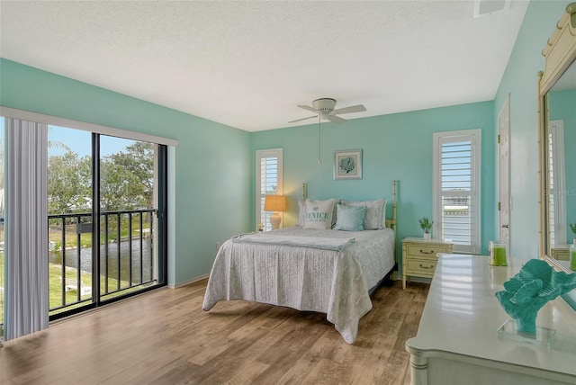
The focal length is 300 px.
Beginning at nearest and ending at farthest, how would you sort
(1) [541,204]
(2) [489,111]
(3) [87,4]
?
1. (1) [541,204]
2. (3) [87,4]
3. (2) [489,111]

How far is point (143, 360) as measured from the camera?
2250mm

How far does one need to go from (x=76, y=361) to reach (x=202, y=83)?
8.82 feet

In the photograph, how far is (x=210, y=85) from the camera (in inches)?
129

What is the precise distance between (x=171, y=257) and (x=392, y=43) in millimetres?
3643

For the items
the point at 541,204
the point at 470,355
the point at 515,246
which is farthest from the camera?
the point at 515,246

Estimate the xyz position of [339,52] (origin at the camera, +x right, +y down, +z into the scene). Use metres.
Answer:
(0.43, -1.17, 2.50)

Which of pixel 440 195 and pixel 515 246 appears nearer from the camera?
pixel 515 246

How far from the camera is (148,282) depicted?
401 cm

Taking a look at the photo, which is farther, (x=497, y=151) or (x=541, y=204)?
(x=497, y=151)

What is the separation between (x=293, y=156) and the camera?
5.25m

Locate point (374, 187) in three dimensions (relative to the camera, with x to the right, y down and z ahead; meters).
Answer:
(1.32, -0.08, 4.57)

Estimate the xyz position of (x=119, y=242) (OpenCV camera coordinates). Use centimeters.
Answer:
(-208, 61, 369)

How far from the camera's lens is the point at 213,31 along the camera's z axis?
2.17 meters

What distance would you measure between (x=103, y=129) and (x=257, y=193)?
2837 millimetres

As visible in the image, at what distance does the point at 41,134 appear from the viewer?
9.04 feet

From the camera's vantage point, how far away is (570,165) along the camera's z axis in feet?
3.67

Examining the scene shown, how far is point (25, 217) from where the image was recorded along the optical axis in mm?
2637

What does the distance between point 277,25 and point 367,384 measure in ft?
8.16

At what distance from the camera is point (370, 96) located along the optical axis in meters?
3.64

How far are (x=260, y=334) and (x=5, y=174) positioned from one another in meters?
2.57

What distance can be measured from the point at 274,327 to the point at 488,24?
2985 mm

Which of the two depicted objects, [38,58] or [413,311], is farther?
[413,311]
